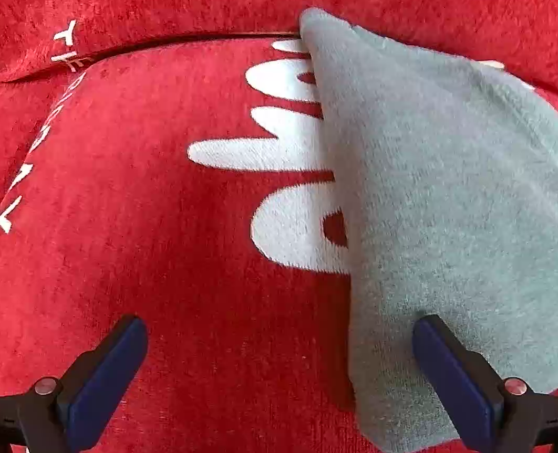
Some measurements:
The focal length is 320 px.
| pixel x=230, y=52 depth value | 26 centimeters |
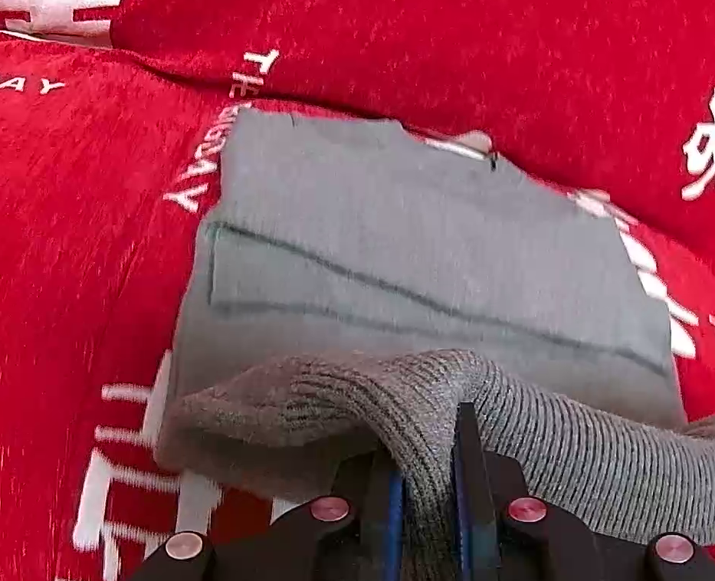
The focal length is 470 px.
| pixel x=709, y=113 depth value | 45 centimeters |
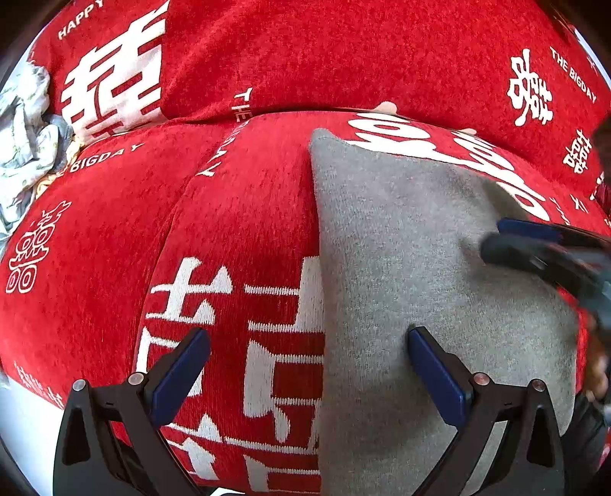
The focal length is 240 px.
| pixel x=430, y=117 depth value | 34 centimeters |
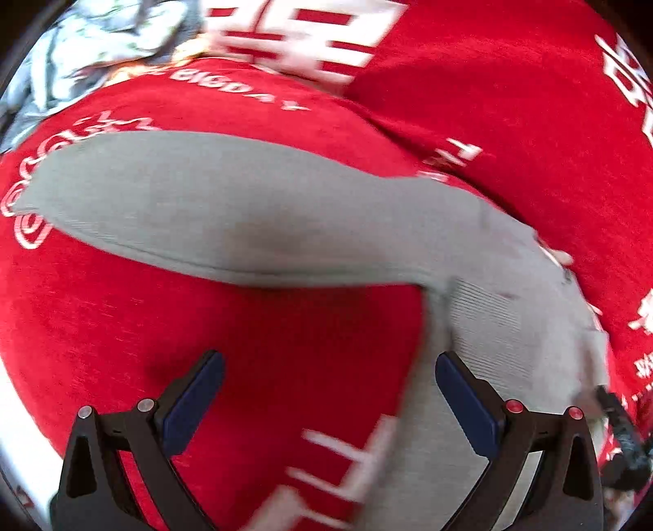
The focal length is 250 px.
| pixel x=405, y=157 depth value | 31 centimeters |
